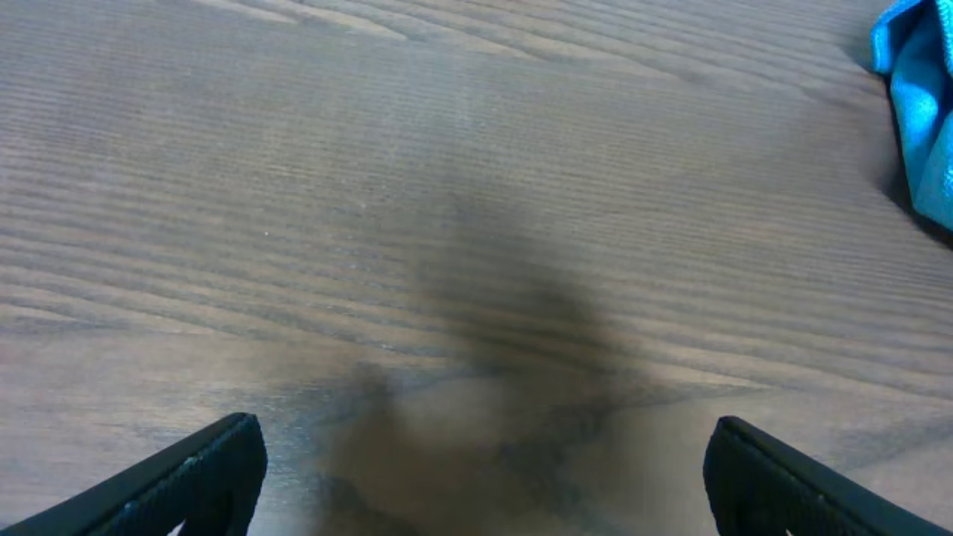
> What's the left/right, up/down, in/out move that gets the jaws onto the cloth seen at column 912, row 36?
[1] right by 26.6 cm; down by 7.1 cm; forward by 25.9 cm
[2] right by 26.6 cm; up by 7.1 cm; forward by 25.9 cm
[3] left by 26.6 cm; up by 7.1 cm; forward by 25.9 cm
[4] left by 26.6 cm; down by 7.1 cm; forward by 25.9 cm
2
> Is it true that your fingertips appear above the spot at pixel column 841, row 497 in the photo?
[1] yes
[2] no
1
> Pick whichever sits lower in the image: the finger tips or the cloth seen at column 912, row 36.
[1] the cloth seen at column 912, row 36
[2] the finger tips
2
